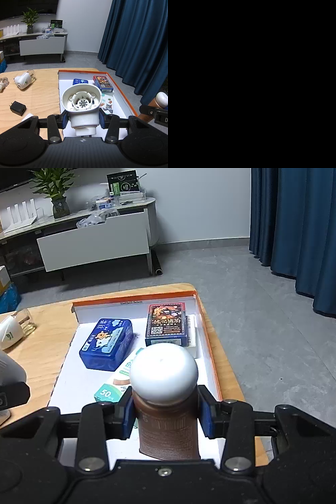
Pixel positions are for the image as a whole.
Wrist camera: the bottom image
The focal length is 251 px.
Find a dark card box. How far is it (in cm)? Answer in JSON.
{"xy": [167, 324], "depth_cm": 35.6}
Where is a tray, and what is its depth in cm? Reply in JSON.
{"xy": [207, 351], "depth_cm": 32.1}
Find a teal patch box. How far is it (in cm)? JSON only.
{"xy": [113, 388], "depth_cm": 28.6}
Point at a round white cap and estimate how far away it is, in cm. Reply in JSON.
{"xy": [163, 375], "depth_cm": 9.9}
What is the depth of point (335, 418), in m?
0.616
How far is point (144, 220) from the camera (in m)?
1.192
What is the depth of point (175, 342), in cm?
33.9
